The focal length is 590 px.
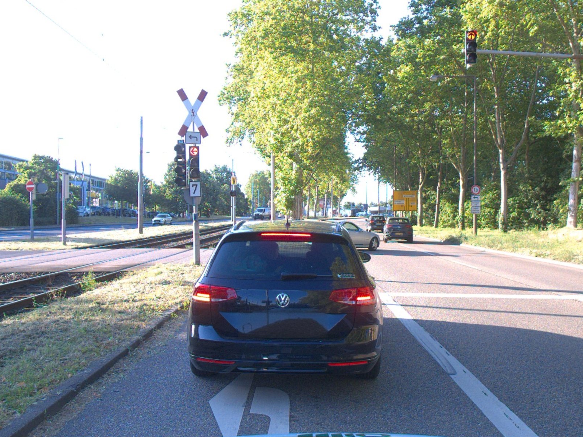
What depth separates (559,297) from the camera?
37.3ft

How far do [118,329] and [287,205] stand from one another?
110 ft

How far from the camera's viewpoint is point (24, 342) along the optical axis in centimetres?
658

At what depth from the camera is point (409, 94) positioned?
4595 centimetres

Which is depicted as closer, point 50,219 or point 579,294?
point 579,294

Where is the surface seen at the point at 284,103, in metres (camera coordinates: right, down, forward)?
(-0.42, -6.80, 36.52)

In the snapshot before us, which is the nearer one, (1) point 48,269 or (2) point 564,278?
(2) point 564,278

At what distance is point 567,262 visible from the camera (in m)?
20.3

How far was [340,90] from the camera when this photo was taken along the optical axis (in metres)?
35.1

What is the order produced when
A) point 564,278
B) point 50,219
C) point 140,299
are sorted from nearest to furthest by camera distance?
point 140,299 → point 564,278 → point 50,219

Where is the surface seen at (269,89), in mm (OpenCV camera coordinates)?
(-1375, -7688, 36904)

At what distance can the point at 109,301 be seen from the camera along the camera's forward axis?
9.38 m

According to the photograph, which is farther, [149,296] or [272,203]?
[272,203]

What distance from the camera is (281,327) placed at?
15.5 ft

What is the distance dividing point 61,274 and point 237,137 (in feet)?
171

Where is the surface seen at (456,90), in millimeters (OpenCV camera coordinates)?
(15483, -11461, 54512)

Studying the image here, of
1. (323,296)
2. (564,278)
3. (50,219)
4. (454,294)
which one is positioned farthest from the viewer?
(50,219)

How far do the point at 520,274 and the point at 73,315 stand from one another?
1208cm

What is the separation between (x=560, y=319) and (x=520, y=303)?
1.59 m

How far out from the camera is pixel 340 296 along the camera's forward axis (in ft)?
15.5

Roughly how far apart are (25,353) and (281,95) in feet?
98.4

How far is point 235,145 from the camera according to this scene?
63626 mm

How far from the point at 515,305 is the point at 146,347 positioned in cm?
656
